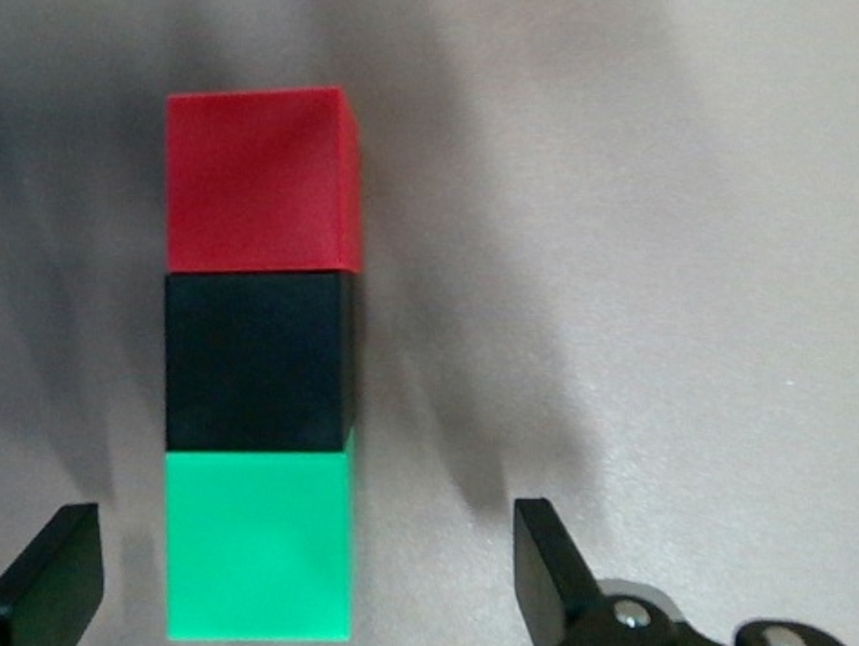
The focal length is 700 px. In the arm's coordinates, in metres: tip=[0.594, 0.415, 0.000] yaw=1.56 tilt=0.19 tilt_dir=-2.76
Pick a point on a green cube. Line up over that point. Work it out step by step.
Green cube: pixel (258, 541)
Going straight down, the gripper lands at: (308, 512)
Error right in the picture: about -0.005 m
Error up in the picture: about 0.006 m (as if seen from straight overhead; perspective puts the point's pixel below the landing spot)
Picture right, in the arm's axes = (cos(yaw), sin(yaw)) = (cos(1.56), sin(1.56)) = (0.011, 1.000)
Picture up, in the arm's axes = (-sin(yaw), cos(yaw)) = (-1.000, 0.011)
Move = error right * picture right + error up * picture up = -0.005 * (0.011, 1.000) + 0.006 * (-1.000, 0.011) = (-0.006, -0.005) m
Target = tip + move = (0.594, 0.415) + (-0.006, -0.005) = (0.588, 0.410) m
Distance to move = sqrt((-0.006)^2 + (-0.005)^2) = 0.008 m
Lined up to begin with (within 0.02 m)? 0.008 < 0.02, so yes
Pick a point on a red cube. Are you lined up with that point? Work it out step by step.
Red cube: pixel (261, 178)
Going straight down, the gripper lands at: (308, 512)
Error right in the picture: about -0.004 m
Error up in the picture: about 0.072 m
Picture right, in the arm's axes = (cos(yaw), sin(yaw)) = (cos(1.56), sin(1.56)) = (0.011, 1.000)
Picture up, in the arm's axes = (-sin(yaw), cos(yaw)) = (-1.000, 0.011)
Move = error right * picture right + error up * picture up = -0.004 * (0.011, 1.000) + 0.072 * (-1.000, 0.011) = (-0.072, -0.003) m
Target = tip + move = (0.594, 0.415) + (-0.072, -0.003) = (0.522, 0.412) m
Distance to move = sqrt((-0.072)^2 + (-0.003)^2) = 0.072 m
Lined up (within 0.02 m)? 0.072 >= 0.02, so no
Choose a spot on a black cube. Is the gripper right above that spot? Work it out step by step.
Black cube: pixel (258, 360)
Going straight down, the gripper lands at: (308, 512)
Error right in the picture: about -0.004 m
Error up in the picture: about 0.038 m
Picture right, in the arm's axes = (cos(yaw), sin(yaw)) = (cos(1.56), sin(1.56)) = (0.011, 1.000)
Picture up, in the arm's axes = (-sin(yaw), cos(yaw)) = (-1.000, 0.011)
Move = error right * picture right + error up * picture up = -0.004 * (0.011, 1.000) + 0.038 * (-1.000, 0.011) = (-0.038, -0.004) m
Target = tip + move = (0.594, 0.415) + (-0.038, -0.004) = (0.556, 0.411) m
Distance to move = sqrt((-0.038)^2 + (-0.004)^2) = 0.038 m
Lined up (within 0.02 m)? 0.038 >= 0.02, so no
